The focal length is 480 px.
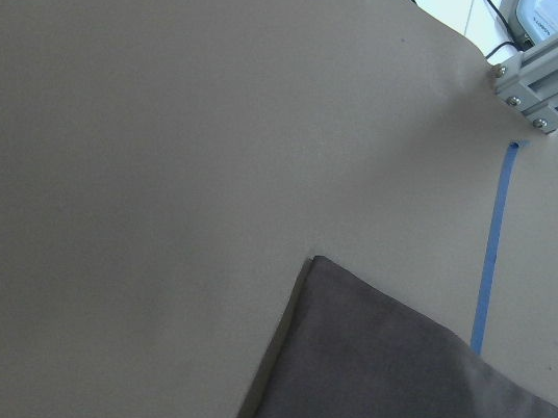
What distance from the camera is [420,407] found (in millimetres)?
277

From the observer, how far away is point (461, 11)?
22.68 inches

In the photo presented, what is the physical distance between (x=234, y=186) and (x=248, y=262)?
0.138ft

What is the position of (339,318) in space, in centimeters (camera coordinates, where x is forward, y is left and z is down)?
(26.9, -3.4, 6.2)

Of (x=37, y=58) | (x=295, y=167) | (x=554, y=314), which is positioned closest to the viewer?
(x=37, y=58)

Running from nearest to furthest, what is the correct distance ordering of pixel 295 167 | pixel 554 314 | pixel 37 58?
pixel 37 58
pixel 295 167
pixel 554 314

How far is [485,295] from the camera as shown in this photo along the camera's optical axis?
328 mm

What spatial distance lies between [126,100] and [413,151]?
190 millimetres

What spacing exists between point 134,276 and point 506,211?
27.5 cm

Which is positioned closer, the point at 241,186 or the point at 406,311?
the point at 241,186

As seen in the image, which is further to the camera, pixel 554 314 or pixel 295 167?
pixel 554 314

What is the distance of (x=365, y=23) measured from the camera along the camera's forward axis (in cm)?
34.7

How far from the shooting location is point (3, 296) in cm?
20.2

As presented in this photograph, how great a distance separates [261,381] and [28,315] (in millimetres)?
111

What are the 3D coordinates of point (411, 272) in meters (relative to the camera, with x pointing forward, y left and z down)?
(0.303, -0.084, 0.041)

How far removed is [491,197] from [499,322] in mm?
93

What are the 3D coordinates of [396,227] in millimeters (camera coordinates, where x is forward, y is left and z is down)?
(308, -75, 12)

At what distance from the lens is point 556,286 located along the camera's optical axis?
0.364m

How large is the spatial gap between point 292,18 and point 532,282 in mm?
255

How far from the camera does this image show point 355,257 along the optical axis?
287mm

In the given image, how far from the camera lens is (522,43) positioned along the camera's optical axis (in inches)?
23.71

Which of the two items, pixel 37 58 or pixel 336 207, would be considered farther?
pixel 336 207

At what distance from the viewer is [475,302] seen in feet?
1.055
